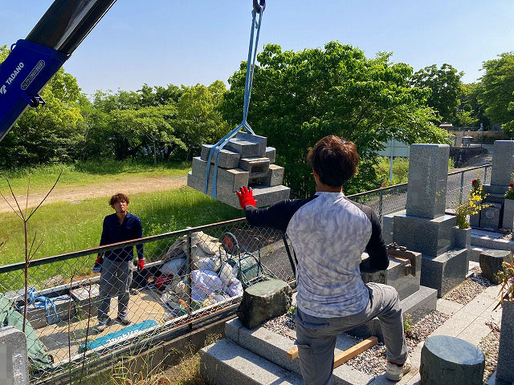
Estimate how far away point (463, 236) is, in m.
6.148
